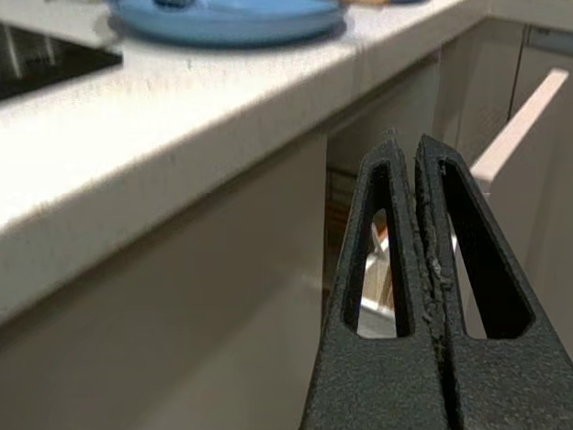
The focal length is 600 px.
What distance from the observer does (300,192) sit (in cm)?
49.4

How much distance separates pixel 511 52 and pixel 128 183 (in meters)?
0.588

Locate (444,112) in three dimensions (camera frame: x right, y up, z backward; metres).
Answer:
(0.208, 0.135, -0.763)

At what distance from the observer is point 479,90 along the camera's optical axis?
0.764 metres

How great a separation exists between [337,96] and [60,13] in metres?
0.241

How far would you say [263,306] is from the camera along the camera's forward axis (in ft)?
1.616

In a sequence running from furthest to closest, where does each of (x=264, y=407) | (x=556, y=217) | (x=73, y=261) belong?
(x=556, y=217), (x=264, y=407), (x=73, y=261)

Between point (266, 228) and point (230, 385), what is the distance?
0.130 metres

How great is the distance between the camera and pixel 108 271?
0.328m

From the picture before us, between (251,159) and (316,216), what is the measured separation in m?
0.182

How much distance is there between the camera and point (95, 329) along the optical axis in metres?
0.333

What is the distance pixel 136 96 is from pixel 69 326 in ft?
0.433

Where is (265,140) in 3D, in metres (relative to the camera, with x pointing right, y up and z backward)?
(-0.013, 0.047, -0.376)

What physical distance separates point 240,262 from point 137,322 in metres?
0.100

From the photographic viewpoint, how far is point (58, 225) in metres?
0.264

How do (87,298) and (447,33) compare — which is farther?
(447,33)

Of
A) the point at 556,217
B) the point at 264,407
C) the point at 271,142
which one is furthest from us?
the point at 556,217

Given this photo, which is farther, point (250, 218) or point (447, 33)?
point (447, 33)

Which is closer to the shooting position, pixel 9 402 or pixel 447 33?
pixel 9 402

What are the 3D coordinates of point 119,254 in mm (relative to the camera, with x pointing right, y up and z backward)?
(-87, -21, -330)

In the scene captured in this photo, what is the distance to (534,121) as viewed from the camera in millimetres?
524

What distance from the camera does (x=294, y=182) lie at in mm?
479

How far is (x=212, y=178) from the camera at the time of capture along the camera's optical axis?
1.122ft
